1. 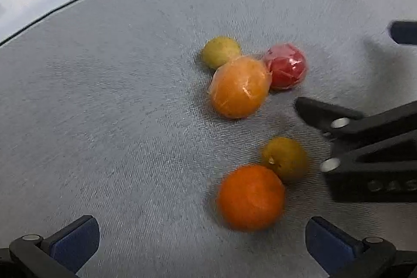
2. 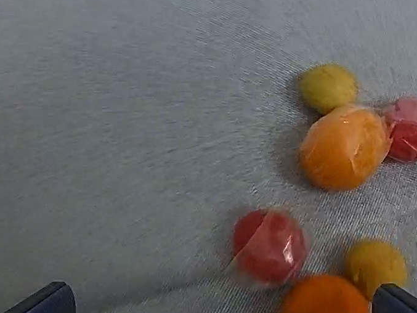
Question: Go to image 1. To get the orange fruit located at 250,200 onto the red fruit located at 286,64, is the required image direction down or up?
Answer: up

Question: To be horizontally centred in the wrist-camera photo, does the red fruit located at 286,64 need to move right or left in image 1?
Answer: left

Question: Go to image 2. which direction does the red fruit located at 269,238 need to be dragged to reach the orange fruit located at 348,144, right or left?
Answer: right

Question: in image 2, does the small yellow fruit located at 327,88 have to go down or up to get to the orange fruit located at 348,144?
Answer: down

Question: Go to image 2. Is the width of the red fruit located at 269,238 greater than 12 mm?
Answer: yes

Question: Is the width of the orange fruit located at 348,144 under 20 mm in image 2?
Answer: no

